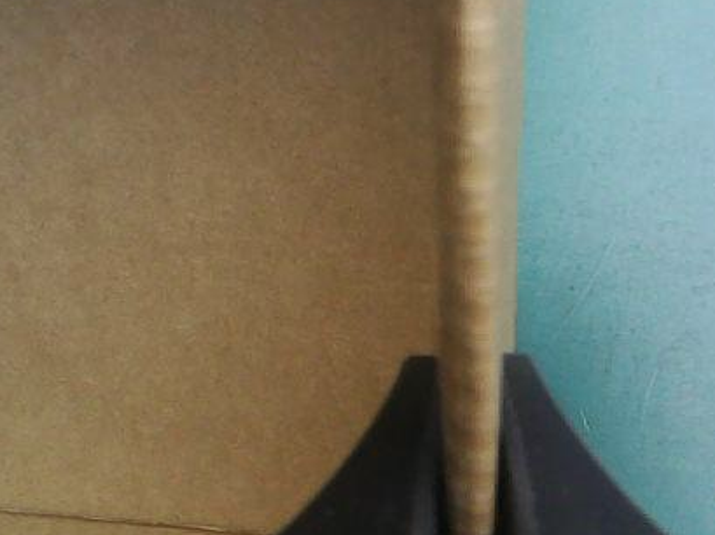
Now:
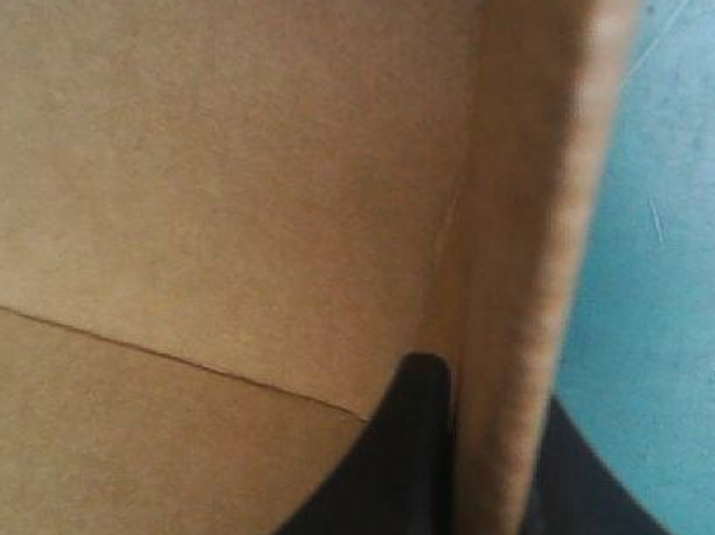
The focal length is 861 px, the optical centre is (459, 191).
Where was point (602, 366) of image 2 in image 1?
hidden
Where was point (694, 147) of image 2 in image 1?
[604, 373]
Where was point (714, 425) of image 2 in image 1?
out of view
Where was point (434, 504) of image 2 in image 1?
on the gripper
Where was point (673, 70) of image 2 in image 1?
[588, 325]
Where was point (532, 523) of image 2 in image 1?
on the gripper
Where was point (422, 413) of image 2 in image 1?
on the gripper
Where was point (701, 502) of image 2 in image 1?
out of view
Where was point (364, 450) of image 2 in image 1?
on the gripper
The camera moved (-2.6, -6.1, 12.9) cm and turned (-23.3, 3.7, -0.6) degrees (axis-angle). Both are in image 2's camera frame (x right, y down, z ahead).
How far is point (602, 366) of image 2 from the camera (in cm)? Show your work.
Match in image 1: hidden, so can't triangulate
Depth by eye ≈ 23.6 cm
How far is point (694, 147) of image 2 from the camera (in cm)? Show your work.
Match in image 1: (604, 373)
Lens distortion: small
Without the rotation = (604, 373) rotated by (23.3, -3.7, 0.6) degrees = (546, 19)
Disparity in x = 546 − 694 = -148 px
Pixels from centre = 546 − 459 = 87 px
Depth = (focal length × move right − pixels from centre × move ahead) / disparity = (861 × (-2.6) − 87 × 12.9) / (-148) = (-2238.6 − 1122.3) / (-148) = -3360.9 / (-148) = 22.7 cm
